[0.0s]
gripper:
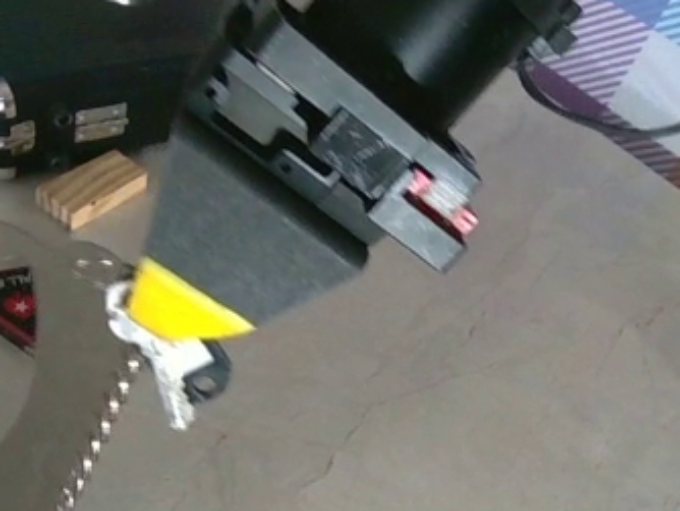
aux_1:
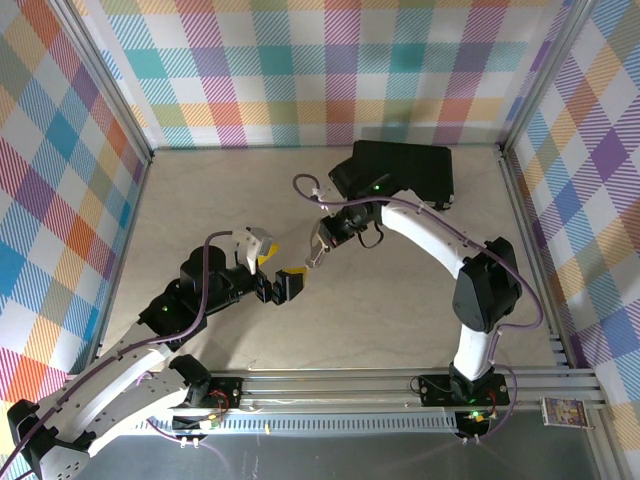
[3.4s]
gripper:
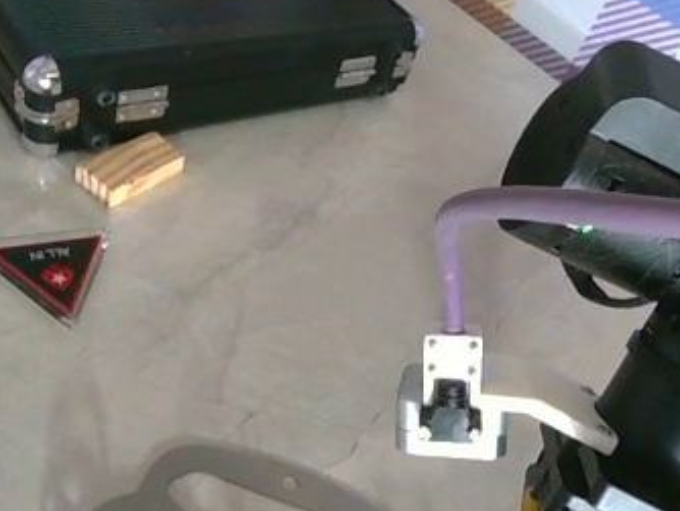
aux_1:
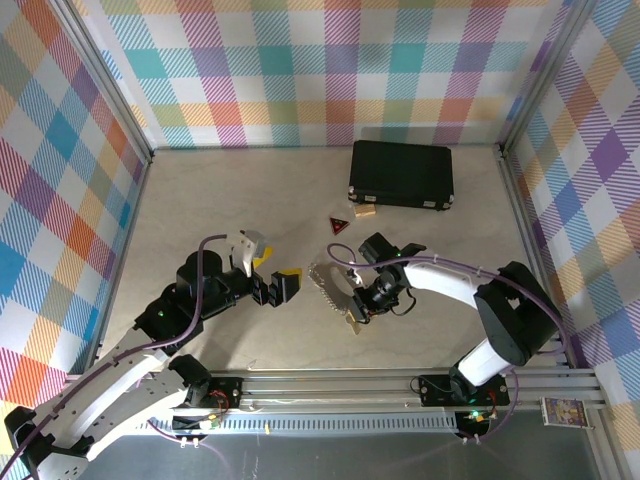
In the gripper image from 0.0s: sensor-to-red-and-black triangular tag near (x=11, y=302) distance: 0.41 m.
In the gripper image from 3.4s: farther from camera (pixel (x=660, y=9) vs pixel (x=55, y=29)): Pixel (x=660, y=9).
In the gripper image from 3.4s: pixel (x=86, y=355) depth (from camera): 0.40 m.
